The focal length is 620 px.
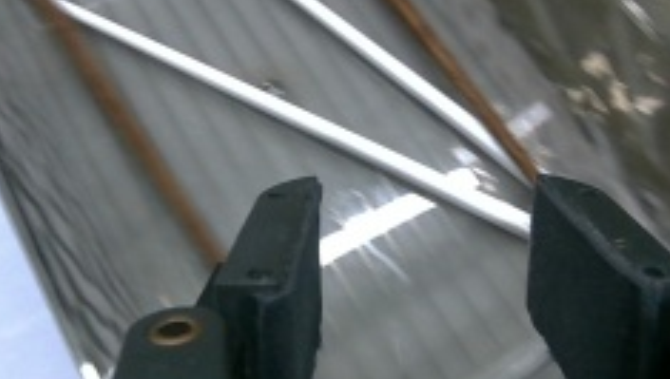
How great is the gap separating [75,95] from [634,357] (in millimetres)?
208

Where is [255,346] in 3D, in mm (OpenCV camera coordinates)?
(-9, 18, 72)

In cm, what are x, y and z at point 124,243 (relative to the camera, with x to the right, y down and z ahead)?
(-6.8, 1.8, 20.5)

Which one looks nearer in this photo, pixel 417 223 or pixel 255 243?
pixel 255 243

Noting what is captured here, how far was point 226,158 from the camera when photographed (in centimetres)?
21.8

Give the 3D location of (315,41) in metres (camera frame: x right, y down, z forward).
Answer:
(-0.007, -0.056, 0.236)

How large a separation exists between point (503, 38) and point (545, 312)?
157 millimetres

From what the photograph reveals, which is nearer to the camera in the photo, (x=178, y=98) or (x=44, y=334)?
(x=44, y=334)

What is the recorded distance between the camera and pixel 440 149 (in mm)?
220

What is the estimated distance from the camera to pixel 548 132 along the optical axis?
0.221 m

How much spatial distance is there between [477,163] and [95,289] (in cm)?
13.0

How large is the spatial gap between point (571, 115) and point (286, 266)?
0.178 m

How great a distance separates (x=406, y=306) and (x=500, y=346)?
0.108 feet

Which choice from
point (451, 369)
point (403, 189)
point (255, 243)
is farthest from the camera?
point (403, 189)

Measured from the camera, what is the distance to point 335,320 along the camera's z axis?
199 mm

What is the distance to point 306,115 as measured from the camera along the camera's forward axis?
0.221 meters

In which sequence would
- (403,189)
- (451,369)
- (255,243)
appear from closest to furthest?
(255,243) < (451,369) < (403,189)

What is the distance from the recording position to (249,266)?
0.078 m

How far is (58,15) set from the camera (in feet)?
0.778

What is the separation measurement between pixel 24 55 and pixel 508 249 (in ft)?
0.613

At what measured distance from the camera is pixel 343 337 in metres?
0.197

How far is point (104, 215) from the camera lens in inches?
8.22

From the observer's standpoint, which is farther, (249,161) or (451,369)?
(249,161)
